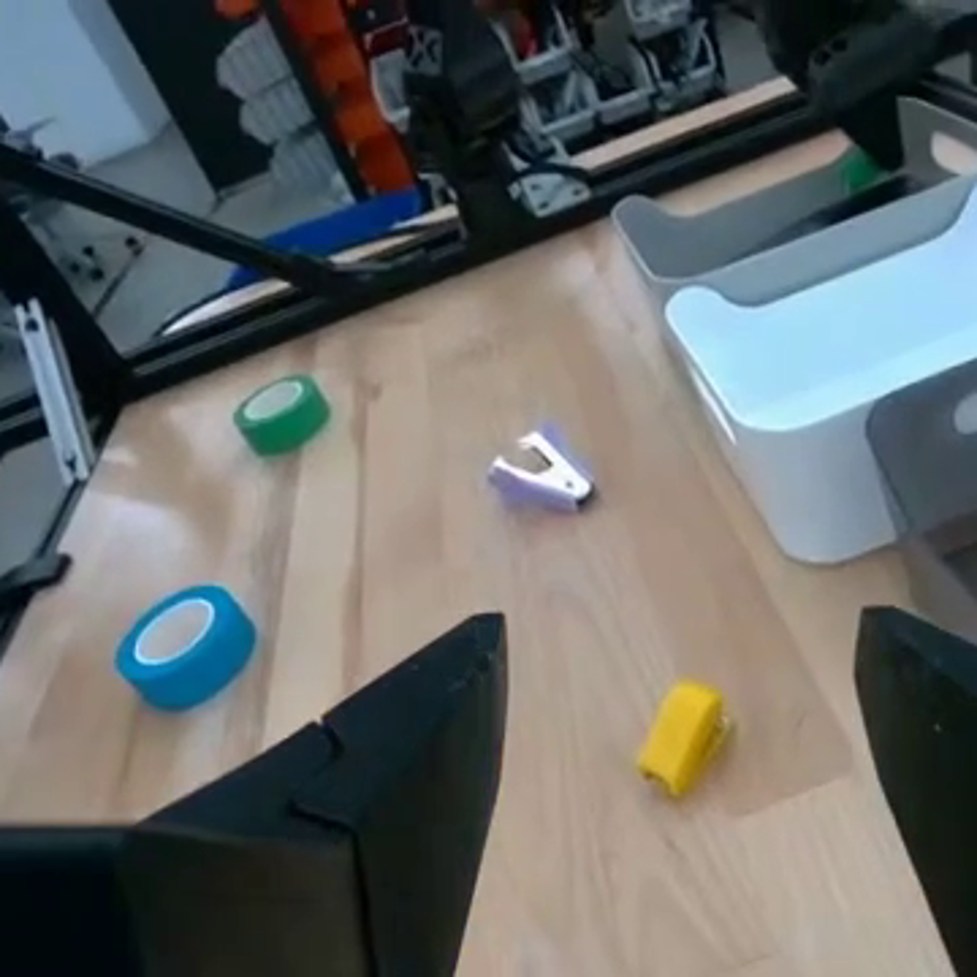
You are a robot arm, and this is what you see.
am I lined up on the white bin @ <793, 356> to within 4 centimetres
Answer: No.
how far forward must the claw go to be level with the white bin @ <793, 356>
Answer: About 34.8 centimetres.
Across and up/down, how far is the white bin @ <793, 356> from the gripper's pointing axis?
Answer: Right: 9.1 centimetres, then down: 3.8 centimetres.
